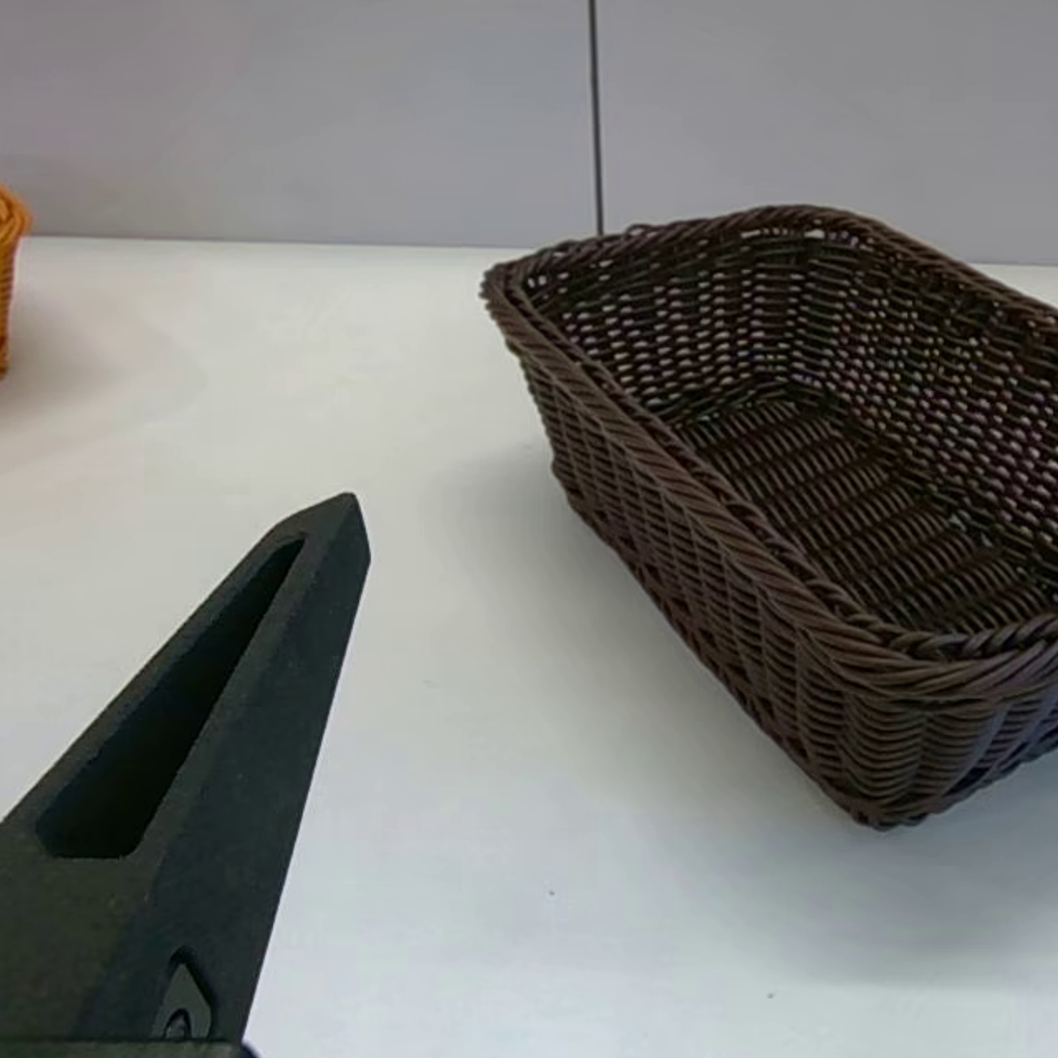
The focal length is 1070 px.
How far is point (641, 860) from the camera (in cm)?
32.0
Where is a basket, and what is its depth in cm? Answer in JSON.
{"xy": [883, 467], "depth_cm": 47.2}
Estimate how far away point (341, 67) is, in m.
0.610
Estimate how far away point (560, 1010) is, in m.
0.283
